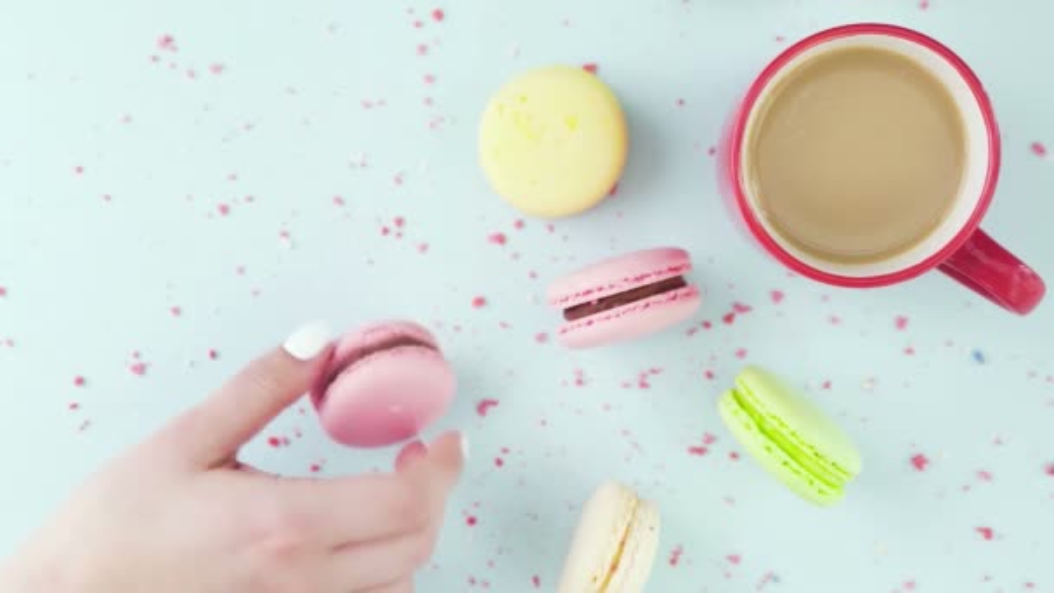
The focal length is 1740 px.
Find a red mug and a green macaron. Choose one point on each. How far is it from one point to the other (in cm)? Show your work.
Red mug: at (964, 212), depth ≈ 52.8 cm
Green macaron: at (789, 436), depth ≈ 54.9 cm
Gap in the image plane ≈ 8.6 cm
Depth gap = 54.9 − 52.8 = 2.1 cm
Straight-line distance = √(gap in the image plane² + depth gap²) = √(8.6² + 2.1²) = 8.9 cm
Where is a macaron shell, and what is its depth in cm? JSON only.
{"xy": [553, 141], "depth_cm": 55.8}
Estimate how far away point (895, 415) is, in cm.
58.1
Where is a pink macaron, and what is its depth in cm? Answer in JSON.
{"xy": [624, 297], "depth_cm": 54.7}
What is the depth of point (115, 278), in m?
0.59
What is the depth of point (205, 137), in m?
0.58
